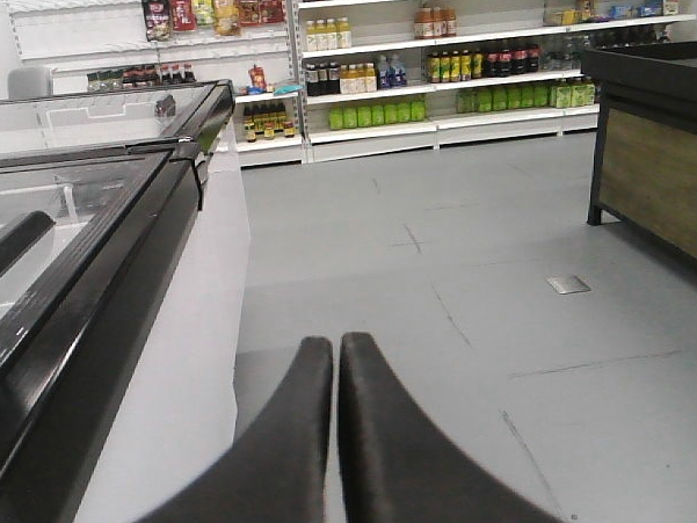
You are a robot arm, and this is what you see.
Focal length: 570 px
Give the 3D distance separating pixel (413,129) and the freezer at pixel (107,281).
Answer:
~371 cm
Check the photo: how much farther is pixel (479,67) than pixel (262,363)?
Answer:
~222 cm
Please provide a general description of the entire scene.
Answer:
The scene shows the interior of what appears to be a shop, with a grey tiled floor extending toward white shelves stocked with bottles and other packaged goods. Dark-rimmed, chest-style display cases line the left side, and a dark-framed stand with a wood-toned panel is at the right. Two dark gripper fingers are visible at the bottom of the image.
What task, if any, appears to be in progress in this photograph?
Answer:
No clear task; the gripper appears empty.
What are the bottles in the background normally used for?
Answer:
Holding liquids, such as beverages.
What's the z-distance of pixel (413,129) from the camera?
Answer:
~399 cm
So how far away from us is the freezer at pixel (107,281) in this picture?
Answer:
~46 cm
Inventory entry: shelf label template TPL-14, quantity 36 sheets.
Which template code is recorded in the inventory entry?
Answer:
TPL-14
